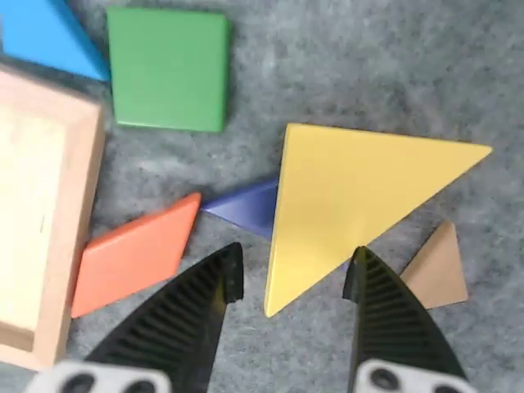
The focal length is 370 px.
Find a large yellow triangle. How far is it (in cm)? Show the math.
Location: (351, 191)
Endpoints: (298, 123), (380, 234)
Size in pixels = sqrt((380 - 298)^2 + (234 - 123)^2) = 138 px
Physical size ≈ 5.1 cm
Distance from the camera = focal length * physical size / size in pixels = 370 * 5.1 / 138 = 13.7 cm
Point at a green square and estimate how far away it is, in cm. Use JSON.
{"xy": [169, 68], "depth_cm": 11.6}
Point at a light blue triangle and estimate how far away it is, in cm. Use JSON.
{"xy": [49, 38], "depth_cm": 11.4}
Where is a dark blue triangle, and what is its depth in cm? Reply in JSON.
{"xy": [246, 207], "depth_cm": 13.7}
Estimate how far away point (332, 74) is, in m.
0.124
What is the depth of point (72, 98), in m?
0.124
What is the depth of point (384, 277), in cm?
11.0
